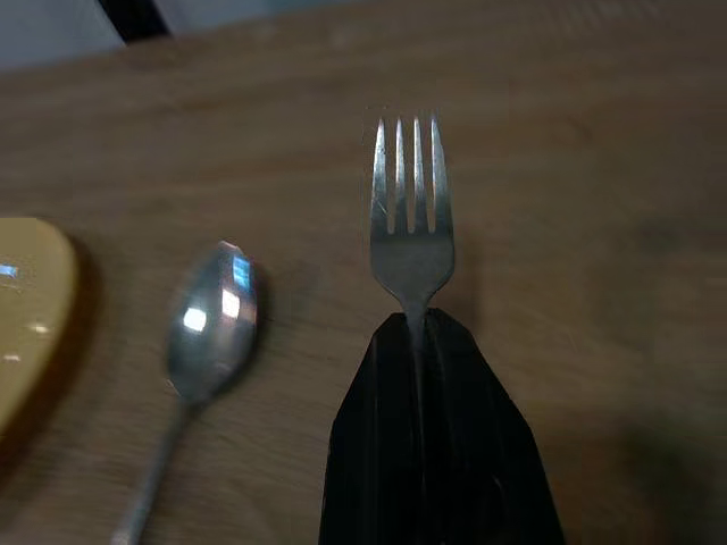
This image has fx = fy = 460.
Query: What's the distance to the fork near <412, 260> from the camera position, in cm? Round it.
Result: 12 centimeters
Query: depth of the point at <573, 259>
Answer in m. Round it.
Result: 0.18 meters
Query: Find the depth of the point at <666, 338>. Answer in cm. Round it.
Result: 15 centimeters
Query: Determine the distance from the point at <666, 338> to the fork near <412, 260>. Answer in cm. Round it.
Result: 10 centimeters
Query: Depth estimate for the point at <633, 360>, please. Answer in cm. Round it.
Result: 15 centimeters
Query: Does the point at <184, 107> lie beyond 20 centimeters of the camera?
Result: Yes
